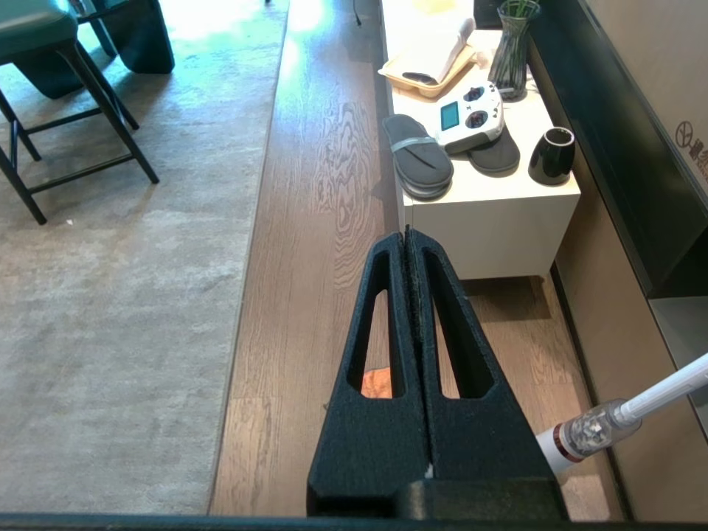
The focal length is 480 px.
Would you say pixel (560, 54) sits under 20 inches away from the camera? No.
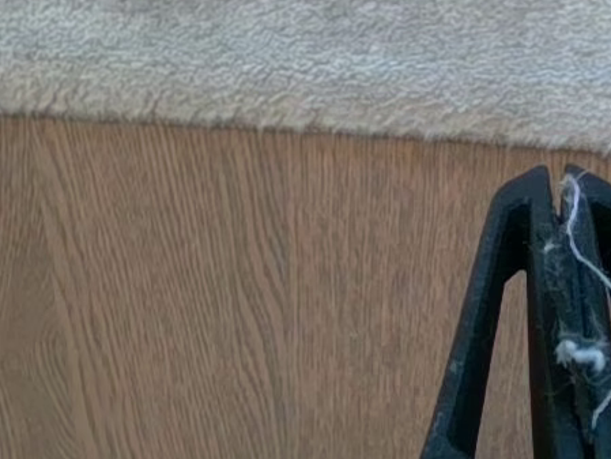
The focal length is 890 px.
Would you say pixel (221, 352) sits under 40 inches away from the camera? Yes.
